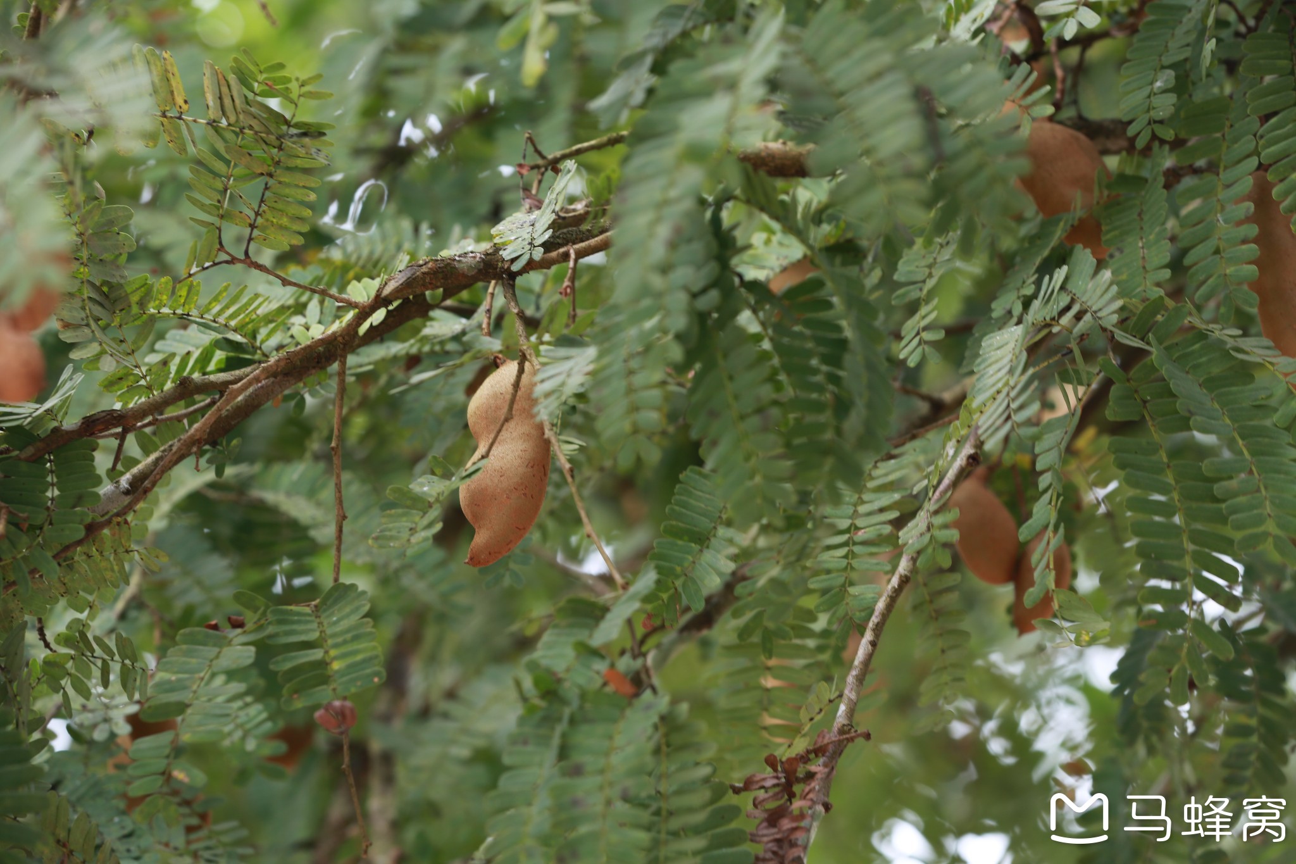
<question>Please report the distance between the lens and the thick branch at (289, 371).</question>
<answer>About 24.8 inches.</answer>
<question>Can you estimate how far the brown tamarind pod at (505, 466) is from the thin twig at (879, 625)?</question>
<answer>About 6.5 inches.</answer>
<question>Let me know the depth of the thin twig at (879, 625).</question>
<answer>About 24.3 inches.</answer>
